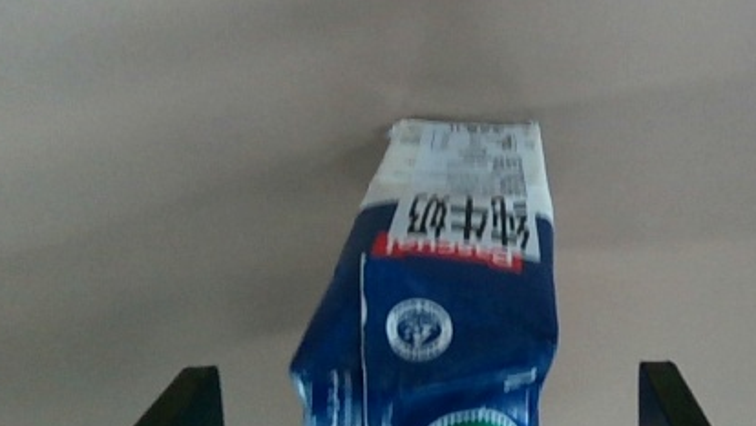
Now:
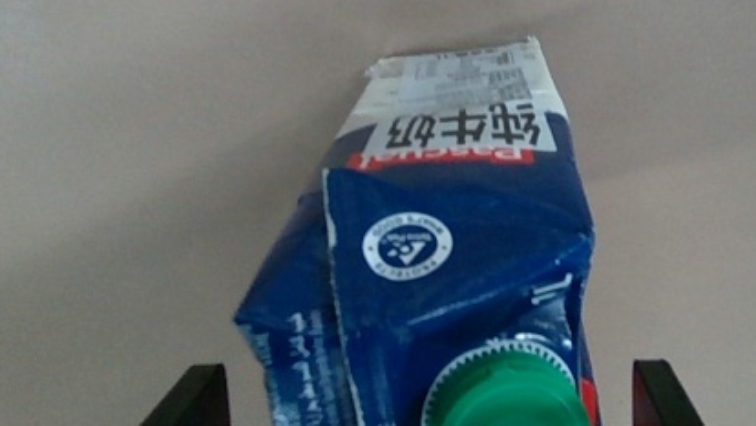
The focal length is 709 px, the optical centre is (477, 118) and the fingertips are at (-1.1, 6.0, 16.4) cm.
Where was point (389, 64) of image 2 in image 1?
[409, 128]
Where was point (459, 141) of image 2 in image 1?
[465, 237]
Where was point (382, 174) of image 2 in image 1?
[404, 262]
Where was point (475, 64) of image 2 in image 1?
[483, 145]
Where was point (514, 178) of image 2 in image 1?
[504, 283]
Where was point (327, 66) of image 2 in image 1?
[354, 115]
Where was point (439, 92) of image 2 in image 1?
[450, 170]
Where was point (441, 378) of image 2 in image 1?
out of view
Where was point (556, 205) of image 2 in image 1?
[533, 312]
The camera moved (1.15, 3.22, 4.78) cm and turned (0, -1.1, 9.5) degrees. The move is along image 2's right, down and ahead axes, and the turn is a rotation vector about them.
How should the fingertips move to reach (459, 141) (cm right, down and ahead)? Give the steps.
In image 1: (465, 237)
Lens distortion: small
With the camera's turn undone = (465, 237) rotated by (0, 1.1, -9.5) degrees = (498, 236)
Parallax in y = 236 - 141 = 95 px
Pixels from centre = 236 - 118 = 118 px
Depth = (focal length × move down - pixels from centre × move ahead) / parallax = (709 × 3.22 - 118 × 4.78) / 95 = (2282.98 - 564.04) / 95 = 1718.94 / 95 = 18.1 cm
Right of the camera = (x - centre x) × depth / focal length = (459 - 477) × 18.1 / 709 = -0.5 cm
Down from the camera = (y - centre y) × depth / focal length = (141 - 118) × 18.1 / 709 = 0.6 cm
Offset = (right, down, depth) - fingertips = (-0.5, 0.6, 18.1) - (-1.1, 6.0, 16.4) = (0.6, -5.4, 1.7) cm
Is that point where the fingertips would close? no
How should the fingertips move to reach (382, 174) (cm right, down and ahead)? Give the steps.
In image 1: (404, 262)
Lens distortion: small
With the camera's turn undone = (404, 262) rotated by (0, 1.1, -9.5) degrees = (442, 271)
Parallax in y = 271 - 174 = 97 px
Pixels from centre = 271 - 118 = 153 px
Depth = (focal length × move down - pixels from centre × move ahead) / parallax = (709 × 3.22 - 153 × 4.78) / 97 = (2282.98 - 731.34) / 97 = 1551.64 / 97 = 16.0 cm
Right of the camera = (x - centre x) × depth / focal length = (382 - 477) × 16.0 / 709 = -2.1 cm
Down from the camera = (y - centre y) × depth / focal length = (174 - 118) × 16.0 / 709 = 1.3 cm
Offset = (right, down, depth) - fingertips = (-2.1, 1.3, 16.0) - (-1.1, 6.0, 16.4) = (-1.0, -4.7, -0.4) cm
Is that point where the fingertips would close? no
